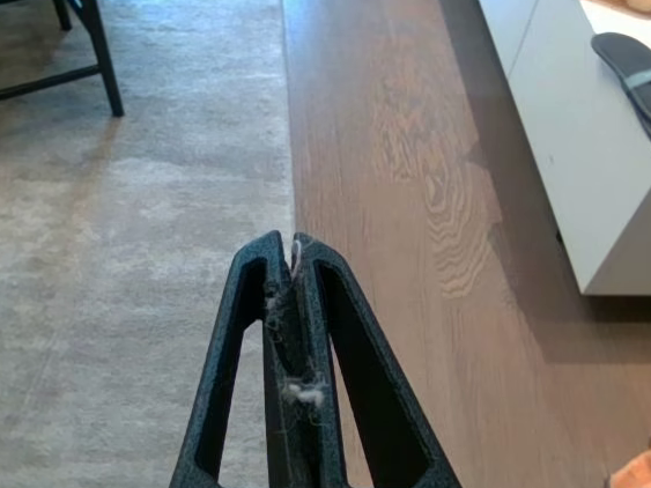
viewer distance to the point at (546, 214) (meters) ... 1.633
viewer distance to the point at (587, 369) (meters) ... 1.387
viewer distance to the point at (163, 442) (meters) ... 1.178
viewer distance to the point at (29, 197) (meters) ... 1.502
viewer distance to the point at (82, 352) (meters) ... 1.278
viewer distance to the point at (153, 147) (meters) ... 1.633
